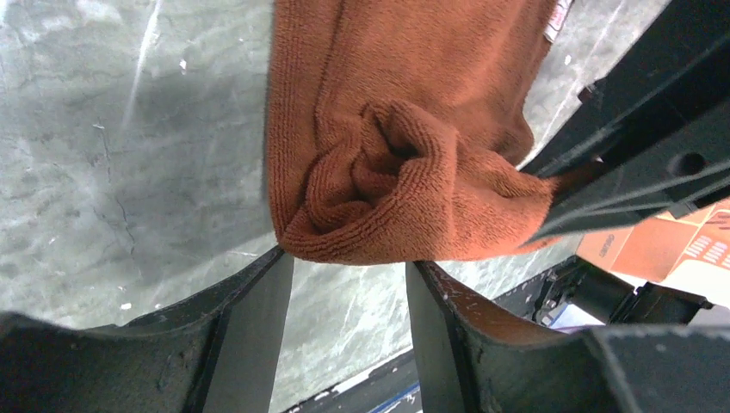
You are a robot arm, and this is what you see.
* **the spot at 289,133 distance from the spot at 453,76 (cm):** 7.6
* **the spot at 207,122 distance from the spot at 525,292 (cm):** 39.7
* **the spot at 264,362 distance from the spot at 467,194 (cm):** 8.4
* **the spot at 671,316 distance to camera (cm):** 40.2
* **the spot at 453,76 depth (cm):** 16.0
* **closer to viewer the spot at 525,292 vs the spot at 207,122:** spot at 207,122
* **which nearer the spot at 289,133 vs the spot at 264,362:** spot at 264,362
